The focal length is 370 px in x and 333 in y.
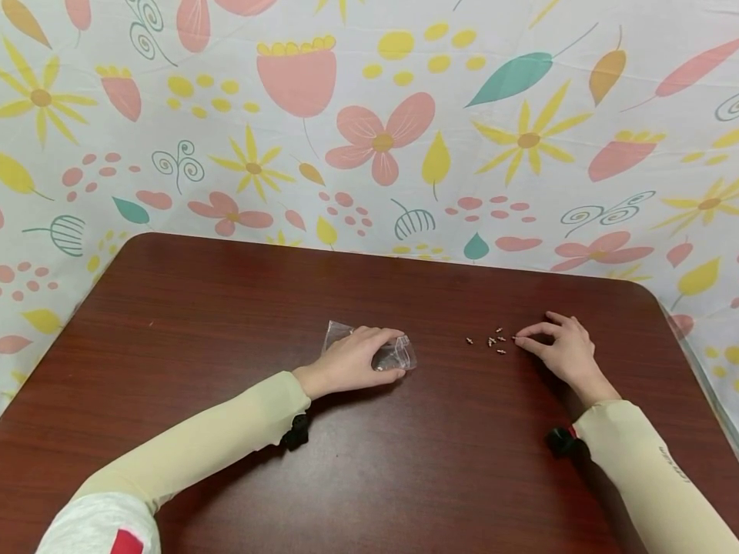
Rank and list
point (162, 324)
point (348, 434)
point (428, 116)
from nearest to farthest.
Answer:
point (428, 116) < point (348, 434) < point (162, 324)

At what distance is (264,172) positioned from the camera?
0.525 m

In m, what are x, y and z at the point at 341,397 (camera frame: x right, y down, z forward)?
(-0.041, 0.191, 0.522)

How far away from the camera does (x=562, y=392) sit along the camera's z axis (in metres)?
0.575

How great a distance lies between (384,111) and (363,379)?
370mm

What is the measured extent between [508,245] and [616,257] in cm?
18.7

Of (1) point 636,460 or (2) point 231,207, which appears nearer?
(1) point 636,460

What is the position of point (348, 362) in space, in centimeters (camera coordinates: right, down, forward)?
(-2.9, 12.7, 48.6)

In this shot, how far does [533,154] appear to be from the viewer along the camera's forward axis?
18.47 inches

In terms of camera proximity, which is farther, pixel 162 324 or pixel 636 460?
pixel 162 324

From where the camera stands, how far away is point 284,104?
1.397 feet

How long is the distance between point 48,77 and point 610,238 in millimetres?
834

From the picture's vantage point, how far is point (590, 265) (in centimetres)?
69.6

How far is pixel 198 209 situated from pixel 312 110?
0.324m

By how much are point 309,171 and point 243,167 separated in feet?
0.323

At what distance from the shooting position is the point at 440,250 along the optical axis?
2.245 feet

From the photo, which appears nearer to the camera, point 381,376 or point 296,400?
point 296,400

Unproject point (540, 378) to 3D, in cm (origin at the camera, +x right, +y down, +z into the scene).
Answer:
(26.0, 17.4, 58.7)

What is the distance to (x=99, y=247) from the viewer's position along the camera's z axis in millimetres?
623

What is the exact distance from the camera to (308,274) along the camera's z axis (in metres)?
0.694

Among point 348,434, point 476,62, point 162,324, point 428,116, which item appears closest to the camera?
point 476,62

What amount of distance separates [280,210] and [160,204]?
0.751ft

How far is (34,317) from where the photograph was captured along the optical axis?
0.500m
